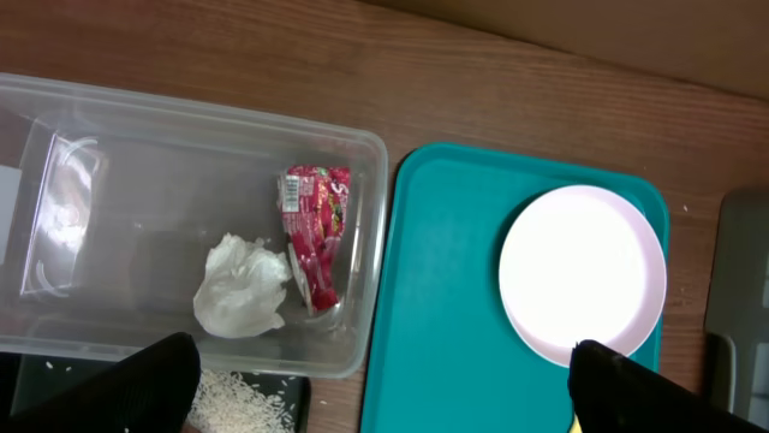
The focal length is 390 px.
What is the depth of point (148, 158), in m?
0.38
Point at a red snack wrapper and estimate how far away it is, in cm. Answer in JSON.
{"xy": [314, 187], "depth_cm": 36.7}
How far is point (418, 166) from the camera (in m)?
0.41
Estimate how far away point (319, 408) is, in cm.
38.0
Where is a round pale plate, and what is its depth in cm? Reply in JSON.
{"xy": [583, 276], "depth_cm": 42.0}
